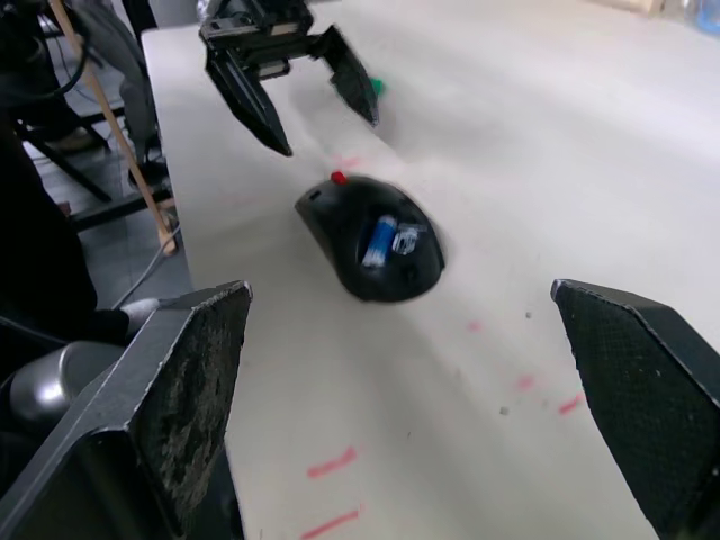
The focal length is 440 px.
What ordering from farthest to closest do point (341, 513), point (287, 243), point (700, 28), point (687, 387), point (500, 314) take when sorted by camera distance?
point (700, 28) → point (287, 243) → point (500, 314) → point (341, 513) → point (687, 387)

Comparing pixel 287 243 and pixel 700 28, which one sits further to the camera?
pixel 700 28

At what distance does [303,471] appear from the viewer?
16.8 cm

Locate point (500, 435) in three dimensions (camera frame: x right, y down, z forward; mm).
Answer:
(54, 67, 170)

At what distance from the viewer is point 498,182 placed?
296 mm

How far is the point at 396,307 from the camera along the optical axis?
0.226 metres

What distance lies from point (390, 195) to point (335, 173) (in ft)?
0.126

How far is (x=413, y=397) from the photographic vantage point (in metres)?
0.186

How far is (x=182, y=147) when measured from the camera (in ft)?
1.211

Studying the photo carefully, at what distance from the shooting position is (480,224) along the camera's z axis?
268 millimetres

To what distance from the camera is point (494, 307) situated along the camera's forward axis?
0.720 feet

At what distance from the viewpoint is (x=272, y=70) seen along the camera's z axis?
0.989 ft

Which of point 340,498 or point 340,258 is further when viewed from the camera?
point 340,258

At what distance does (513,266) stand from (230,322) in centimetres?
18.6

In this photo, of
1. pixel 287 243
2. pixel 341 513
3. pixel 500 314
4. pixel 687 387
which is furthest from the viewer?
pixel 287 243

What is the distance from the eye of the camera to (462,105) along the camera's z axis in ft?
1.271

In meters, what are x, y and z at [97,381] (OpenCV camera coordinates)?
(-0.037, 0.017, 0.061)

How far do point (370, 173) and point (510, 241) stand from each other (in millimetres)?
113

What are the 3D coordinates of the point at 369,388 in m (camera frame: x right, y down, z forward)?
(0.004, 0.054, 0.191)

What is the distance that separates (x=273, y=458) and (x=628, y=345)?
0.463 ft

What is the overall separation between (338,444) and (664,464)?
0.128m

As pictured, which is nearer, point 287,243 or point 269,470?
point 269,470
